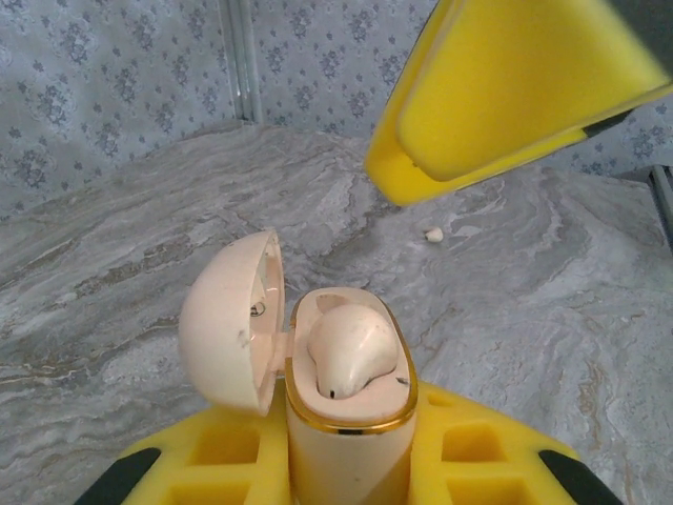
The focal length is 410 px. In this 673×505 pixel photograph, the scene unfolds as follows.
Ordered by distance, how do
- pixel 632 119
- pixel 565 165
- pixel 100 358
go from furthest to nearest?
1. pixel 565 165
2. pixel 632 119
3. pixel 100 358

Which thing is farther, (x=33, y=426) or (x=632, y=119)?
(x=632, y=119)

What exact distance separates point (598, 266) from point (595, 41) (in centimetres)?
42.7

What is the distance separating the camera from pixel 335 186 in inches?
21.62

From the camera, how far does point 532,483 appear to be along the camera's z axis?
57 mm

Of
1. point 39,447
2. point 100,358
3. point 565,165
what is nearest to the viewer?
point 39,447

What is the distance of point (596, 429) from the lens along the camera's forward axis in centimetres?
26.7

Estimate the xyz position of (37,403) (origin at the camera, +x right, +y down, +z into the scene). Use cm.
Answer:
(-20.2, 10.2, 27.8)

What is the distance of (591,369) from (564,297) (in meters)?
0.084

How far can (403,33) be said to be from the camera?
64.8cm

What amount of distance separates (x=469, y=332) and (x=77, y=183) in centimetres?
55.5

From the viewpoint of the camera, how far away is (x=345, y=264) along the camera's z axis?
411 millimetres

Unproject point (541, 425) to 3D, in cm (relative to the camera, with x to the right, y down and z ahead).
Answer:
(13.6, 11.3, 26.8)

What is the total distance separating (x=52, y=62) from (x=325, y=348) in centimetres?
62.3

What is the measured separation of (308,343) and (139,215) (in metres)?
0.473

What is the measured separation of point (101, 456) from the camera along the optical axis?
249 millimetres

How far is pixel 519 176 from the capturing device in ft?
1.916

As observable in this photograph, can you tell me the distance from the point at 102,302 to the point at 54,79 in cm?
34.3

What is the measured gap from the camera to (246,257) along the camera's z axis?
76 millimetres

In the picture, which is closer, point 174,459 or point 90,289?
point 174,459

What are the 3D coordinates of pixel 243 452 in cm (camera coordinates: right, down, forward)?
(-1.6, 3.5, 7.2)

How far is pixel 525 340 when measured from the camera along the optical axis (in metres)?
0.331

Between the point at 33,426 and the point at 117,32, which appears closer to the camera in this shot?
the point at 33,426
